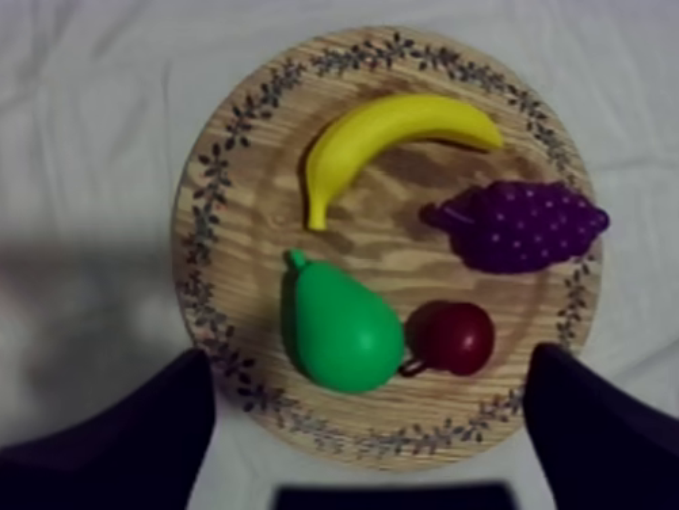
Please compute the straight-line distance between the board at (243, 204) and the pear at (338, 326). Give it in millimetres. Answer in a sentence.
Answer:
I get 108 mm.
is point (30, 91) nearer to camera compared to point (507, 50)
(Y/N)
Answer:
Y
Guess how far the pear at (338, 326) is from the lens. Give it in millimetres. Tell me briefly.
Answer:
303 mm, roughly.
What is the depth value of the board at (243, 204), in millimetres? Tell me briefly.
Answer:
About 348 mm.
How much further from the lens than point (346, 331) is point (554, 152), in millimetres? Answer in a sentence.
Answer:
It's 94 mm deeper.
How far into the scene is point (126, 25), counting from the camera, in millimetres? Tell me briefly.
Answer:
347 mm or so.
